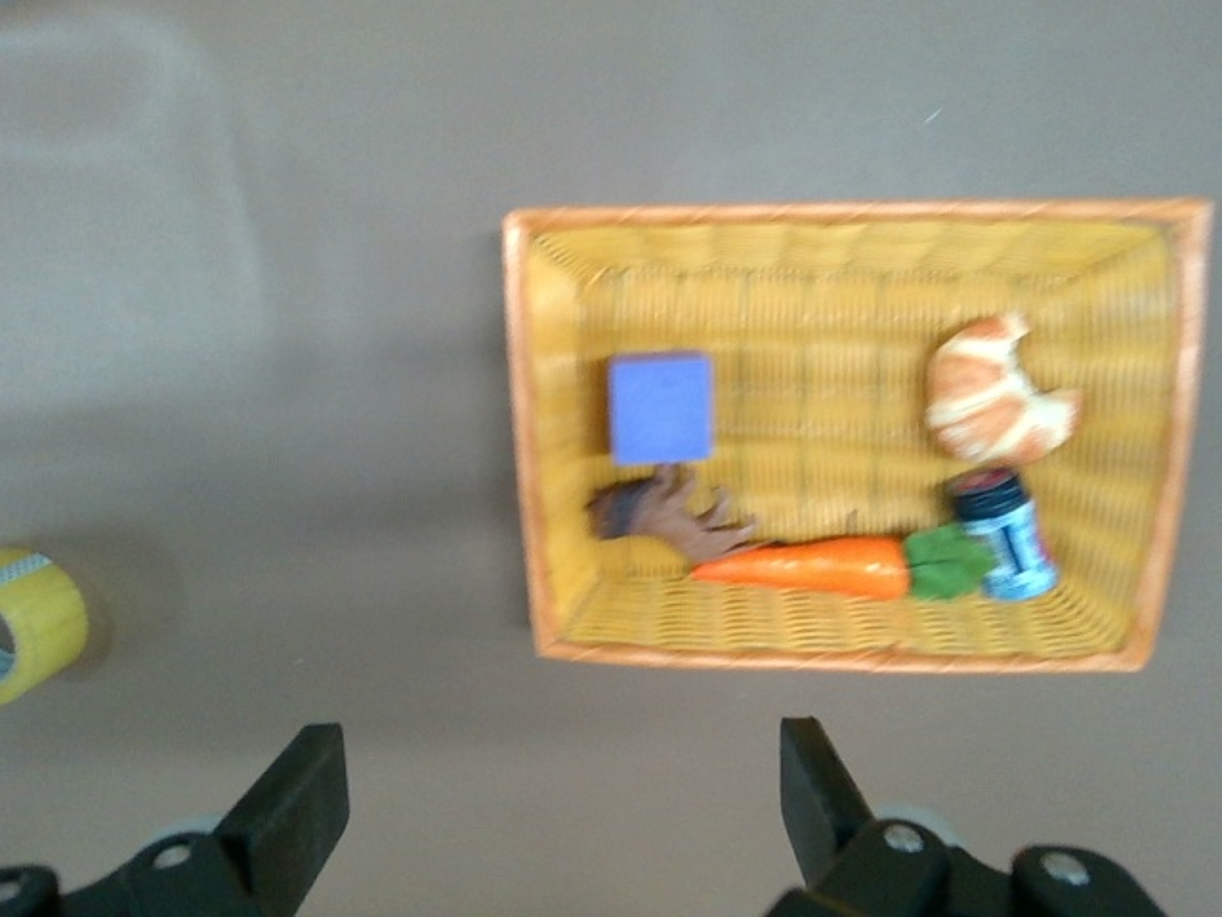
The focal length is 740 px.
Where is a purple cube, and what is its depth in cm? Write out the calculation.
Position in the image: (659, 390)
Edge pixels: (660, 354), (660, 463)
Size in pixels = 463 - 354 = 109 px
Real size ~ 6.5 cm
Depth = focal length * real size / size in pixels = 740 * 6.5 / 109 = 44.1 cm
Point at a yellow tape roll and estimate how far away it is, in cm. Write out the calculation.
Position in the image: (44, 619)
Edge pixels: (43, 556), (43, 679)
Size in pixels = 679 - 556 = 123 px
Real size ~ 9.1 cm
Depth = focal length * real size / size in pixels = 740 * 9.1 / 123 = 54.7 cm
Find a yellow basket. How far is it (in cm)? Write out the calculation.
Position in the image: (821, 306)
Edge pixels: (857, 202), (861, 666)
Size in pixels = sqrt((861 - 857)**2 + (666 - 202)**2) = 464 px
Real size ~ 28.3 cm
Depth = focal length * real size / size in pixels = 740 * 28.3 / 464 = 45.1 cm
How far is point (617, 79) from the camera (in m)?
0.46
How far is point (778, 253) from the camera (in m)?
0.45
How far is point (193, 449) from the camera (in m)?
0.54
